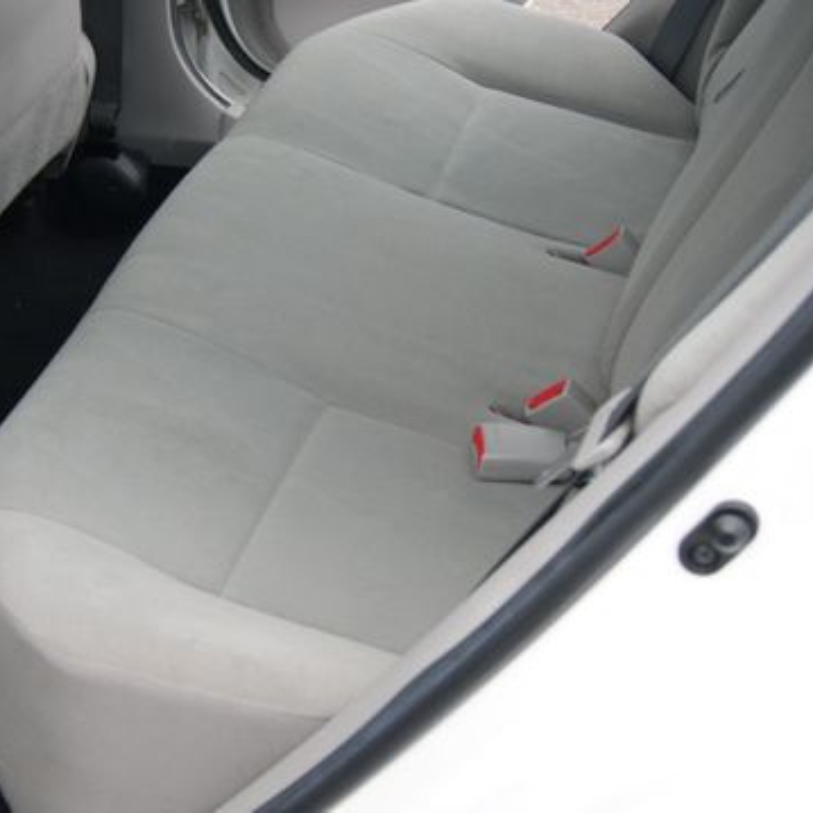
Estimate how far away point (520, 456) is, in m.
1.757
